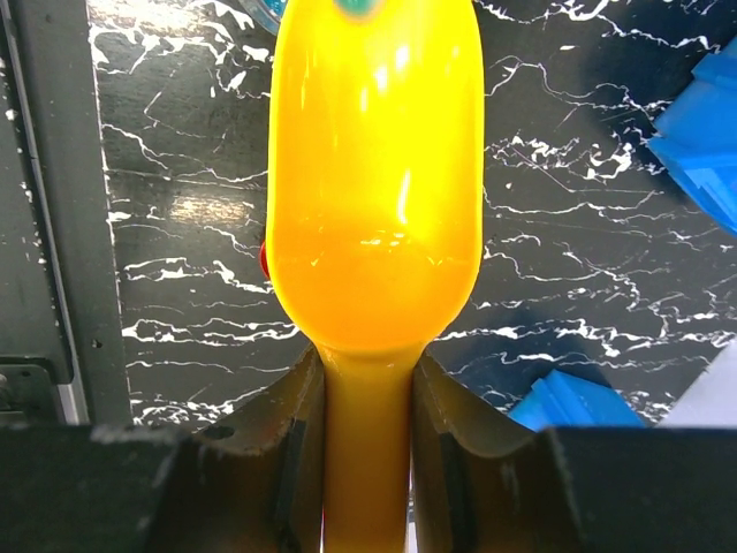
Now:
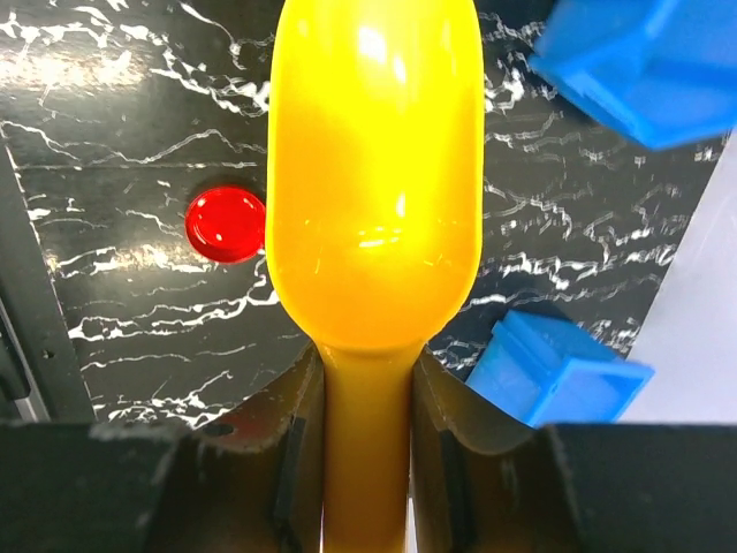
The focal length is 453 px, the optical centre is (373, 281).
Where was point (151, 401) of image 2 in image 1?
[186, 403]
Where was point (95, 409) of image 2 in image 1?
[131, 403]
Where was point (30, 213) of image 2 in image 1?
[110, 214]
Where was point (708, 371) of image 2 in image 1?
out of view
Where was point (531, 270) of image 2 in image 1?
[586, 334]
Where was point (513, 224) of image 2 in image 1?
[581, 290]
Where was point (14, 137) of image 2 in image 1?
[111, 141]
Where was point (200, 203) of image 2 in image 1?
hidden
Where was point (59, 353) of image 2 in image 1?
[107, 344]
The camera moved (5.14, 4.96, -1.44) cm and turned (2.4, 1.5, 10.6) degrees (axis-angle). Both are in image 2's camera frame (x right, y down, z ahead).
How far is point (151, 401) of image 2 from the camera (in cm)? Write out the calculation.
Match in image 1: (186, 403)
Lens distortion: small
With the camera's turn undone = (186, 403) rotated by (-2.4, -1.5, -10.6) degrees = (197, 459)
Shift in y = 459 - 401 = 58 px
Pixels from centre = 459 - 281 = 178 px
Depth = (focal length × move down - pixels from centre × move ahead) / shift = (453 × 4.96 - 178 × (-1.44)) / 58 = (2246.88 - (-256.32)) / 58 = 2503.2 / 58 = 43.2 cm
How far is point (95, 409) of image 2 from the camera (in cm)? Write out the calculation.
Match in image 1: (131, 403)
Lens distortion: small
With the camera's turn undone = (131, 403) rotated by (-2.4, -1.5, -10.6) degrees = (141, 470)
Shift in y = 470 - 409 = 61 px
Pixels from centre = 470 - 281 = 189 px
Depth = (focal length × move down - pixels from centre × move ahead) / shift = (453 × 4.96 - 189 × (-1.44)) / 61 = (2246.88 - (-272.16)) / 61 = 2519.04 / 61 = 41.3 cm
